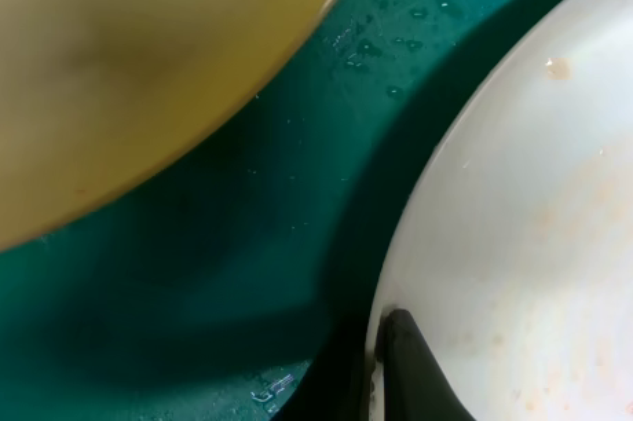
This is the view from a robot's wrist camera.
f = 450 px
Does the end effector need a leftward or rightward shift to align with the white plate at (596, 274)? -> Right
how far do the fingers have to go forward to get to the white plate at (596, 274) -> Roughly 1.6 cm
